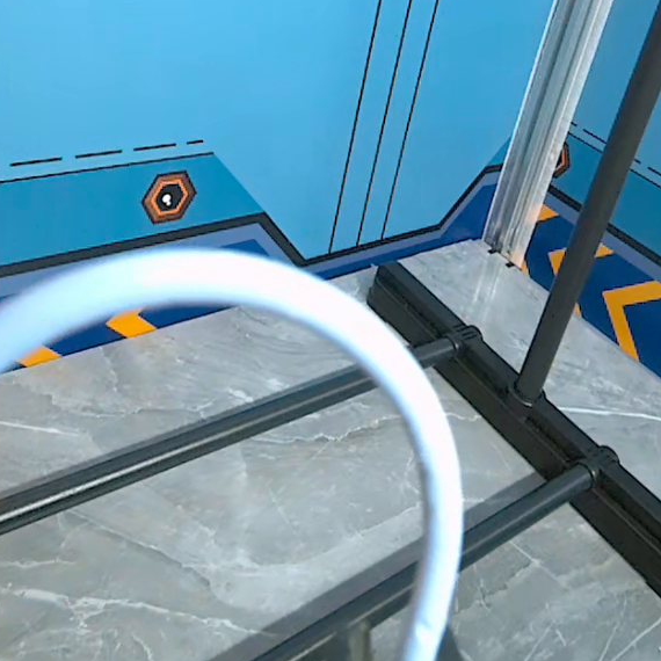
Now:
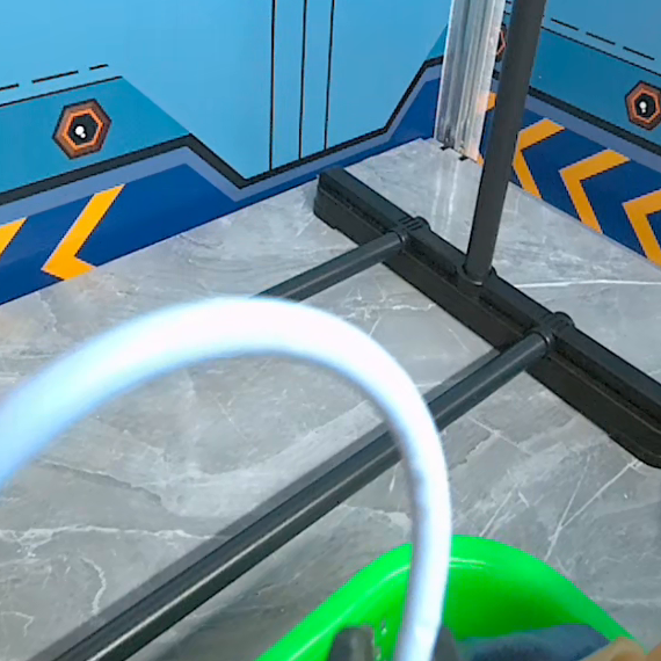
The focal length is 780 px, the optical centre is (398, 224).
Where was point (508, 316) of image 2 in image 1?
[555, 442]
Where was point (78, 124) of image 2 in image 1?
[166, 192]
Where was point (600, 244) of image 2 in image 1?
[640, 375]
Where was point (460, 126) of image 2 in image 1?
[510, 233]
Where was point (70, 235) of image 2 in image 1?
hidden
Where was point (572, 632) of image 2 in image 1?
out of view
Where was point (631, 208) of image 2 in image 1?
out of view
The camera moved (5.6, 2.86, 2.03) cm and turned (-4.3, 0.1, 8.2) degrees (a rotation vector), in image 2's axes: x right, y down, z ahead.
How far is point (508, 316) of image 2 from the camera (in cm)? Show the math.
In image 1: (555, 442)
Lens distortion: small, but non-square pixels can throw off triangulation
Estimated depth ~ 61.5 cm
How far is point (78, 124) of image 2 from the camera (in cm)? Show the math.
In image 1: (166, 192)
Lens distortion: small
Without the rotation = (166, 192) rotated by (4.3, -0.1, -8.2) degrees = (157, 167)
Disparity in x = 157 - 78 = 79 px
Pixels from centre = 157 - 398 = -241 px
Depth = (focal length * move right - pixels from centre * move ahead) / disparity = (780 * 5.6 - (-241) * 2.03) / 79 = (4368 - (-489.23)) / 79 = 4857.23 / 79 = 61.5 cm
